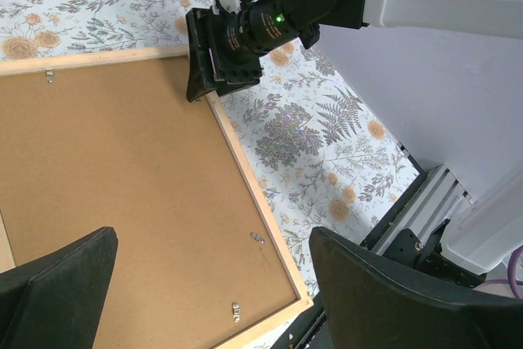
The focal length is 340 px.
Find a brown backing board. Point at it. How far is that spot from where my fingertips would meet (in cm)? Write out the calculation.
Where the fingertips would meet: pixel (214, 230), depth: about 14.9 cm
Brown backing board: pixel (111, 156), depth: about 44.0 cm
Ahead = object depth - fingertip depth = 44.0 - 14.9 = 29.1 cm
Right of the fingertips: about -14.0 cm
Down from the fingertips: about -6.0 cm
Distance = sqrt(ahead^2 + right^2 + down^2) = sqrt(29.1^2 + (-14.0)^2 + (-6.0)^2) = 32.8 cm
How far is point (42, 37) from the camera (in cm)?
46.6
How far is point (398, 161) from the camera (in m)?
0.652
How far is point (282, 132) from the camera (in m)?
0.568
